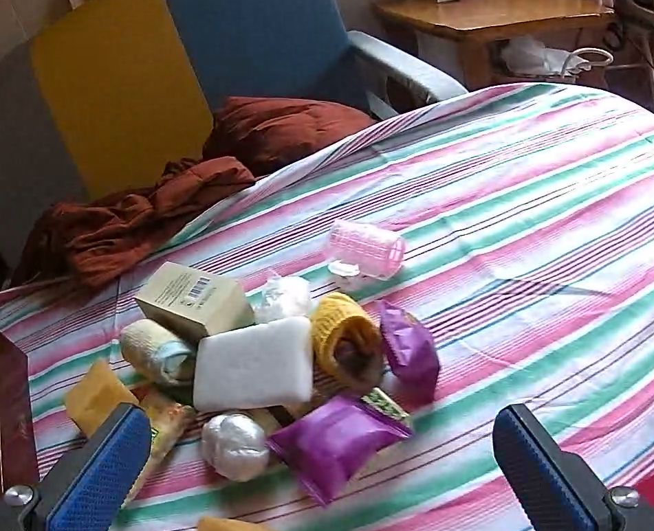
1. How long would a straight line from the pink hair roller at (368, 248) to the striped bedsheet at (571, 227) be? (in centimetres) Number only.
20.3
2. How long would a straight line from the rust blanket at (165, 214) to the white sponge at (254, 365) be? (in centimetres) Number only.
28.3
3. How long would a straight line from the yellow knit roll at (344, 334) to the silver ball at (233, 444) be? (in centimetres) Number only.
10.3
